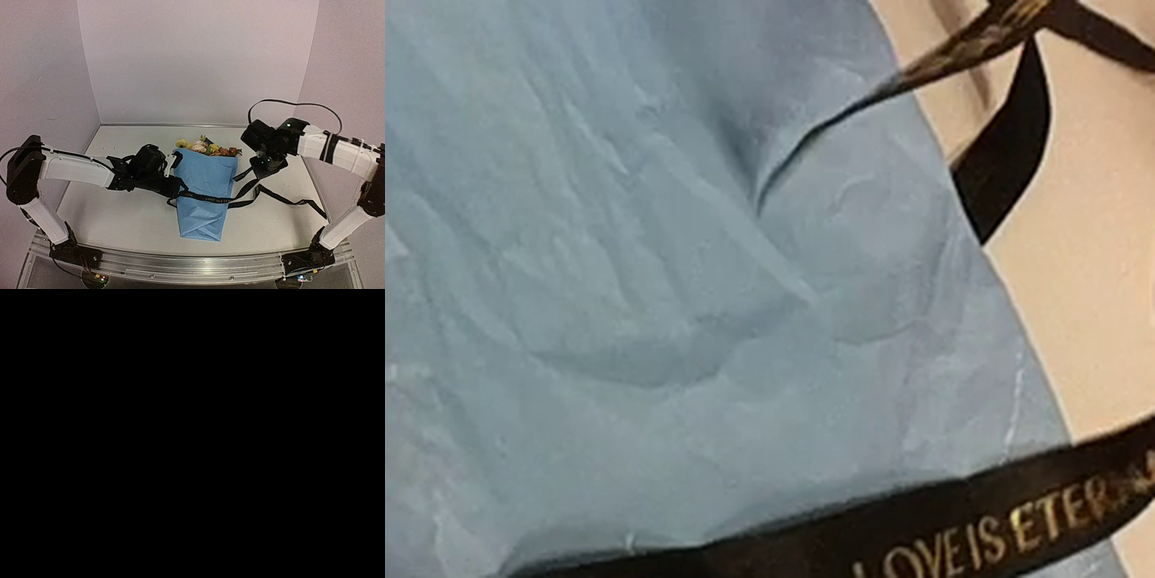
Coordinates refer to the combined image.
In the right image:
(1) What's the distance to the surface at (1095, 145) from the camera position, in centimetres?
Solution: 38.3
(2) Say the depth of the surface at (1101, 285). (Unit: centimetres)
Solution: 35.6
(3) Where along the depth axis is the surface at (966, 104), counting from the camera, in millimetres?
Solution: 338
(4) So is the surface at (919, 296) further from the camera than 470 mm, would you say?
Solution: No
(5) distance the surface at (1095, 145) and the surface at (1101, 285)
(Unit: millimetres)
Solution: 64
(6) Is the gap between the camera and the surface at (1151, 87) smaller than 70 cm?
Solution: Yes
